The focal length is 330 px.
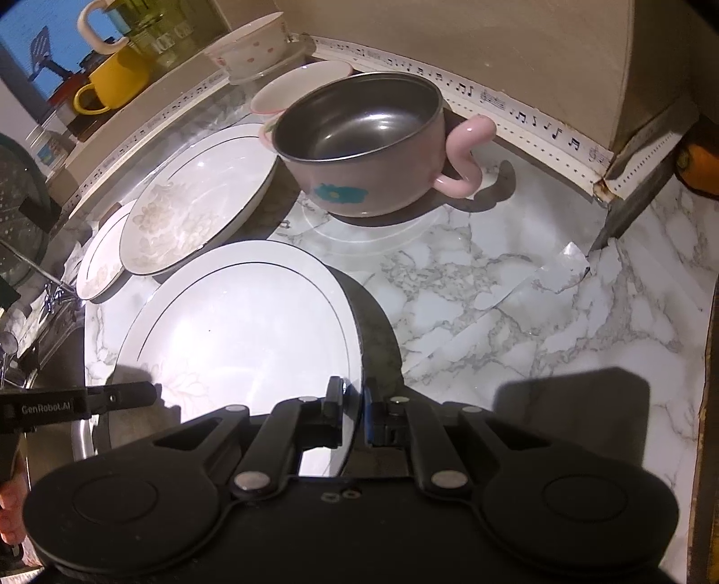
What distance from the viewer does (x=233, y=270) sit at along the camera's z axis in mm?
201

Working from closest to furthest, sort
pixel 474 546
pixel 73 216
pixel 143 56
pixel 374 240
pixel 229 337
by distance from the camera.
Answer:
pixel 474 546 < pixel 229 337 < pixel 374 240 < pixel 143 56 < pixel 73 216

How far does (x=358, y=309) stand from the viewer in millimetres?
211

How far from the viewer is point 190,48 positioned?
1.080ft

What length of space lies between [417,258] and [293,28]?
1.348ft

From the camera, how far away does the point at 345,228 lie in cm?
24.6

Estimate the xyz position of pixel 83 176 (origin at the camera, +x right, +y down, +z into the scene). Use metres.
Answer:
(-0.411, -0.197, 0.360)

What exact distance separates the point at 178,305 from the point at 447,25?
26.7cm

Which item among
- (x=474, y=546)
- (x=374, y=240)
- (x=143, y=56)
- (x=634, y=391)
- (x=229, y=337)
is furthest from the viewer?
(x=143, y=56)

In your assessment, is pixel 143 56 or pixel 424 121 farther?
pixel 143 56

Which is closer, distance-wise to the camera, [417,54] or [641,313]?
[641,313]

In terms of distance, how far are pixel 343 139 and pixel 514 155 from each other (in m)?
0.135

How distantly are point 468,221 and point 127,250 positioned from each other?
0.314 metres

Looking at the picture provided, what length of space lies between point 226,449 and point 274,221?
233 mm

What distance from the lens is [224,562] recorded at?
3.5cm

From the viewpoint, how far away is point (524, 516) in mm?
42

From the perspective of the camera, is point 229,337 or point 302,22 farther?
point 302,22

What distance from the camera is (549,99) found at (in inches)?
5.48

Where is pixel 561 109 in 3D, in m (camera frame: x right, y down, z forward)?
(0.116, -0.109, 0.137)

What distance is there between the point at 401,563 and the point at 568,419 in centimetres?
15.3

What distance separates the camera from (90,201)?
38.5 cm

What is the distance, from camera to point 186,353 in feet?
0.679

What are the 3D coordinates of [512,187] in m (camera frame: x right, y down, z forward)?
(0.112, -0.083, 0.207)
